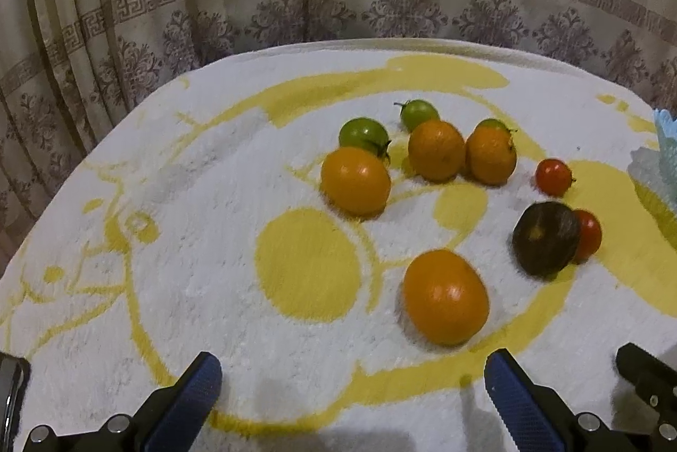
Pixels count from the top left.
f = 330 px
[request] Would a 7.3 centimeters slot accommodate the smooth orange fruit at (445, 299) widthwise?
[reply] Yes
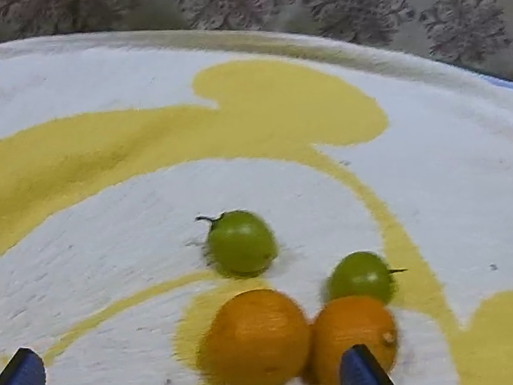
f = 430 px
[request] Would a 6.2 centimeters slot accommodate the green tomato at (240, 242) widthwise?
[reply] Yes
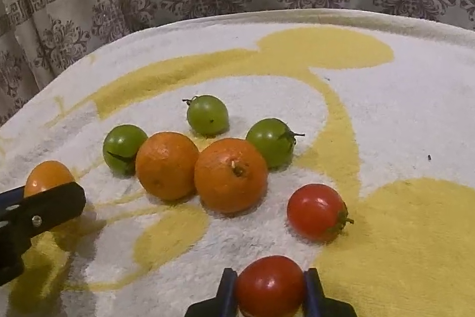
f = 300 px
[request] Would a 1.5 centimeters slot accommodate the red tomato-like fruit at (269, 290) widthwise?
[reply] No
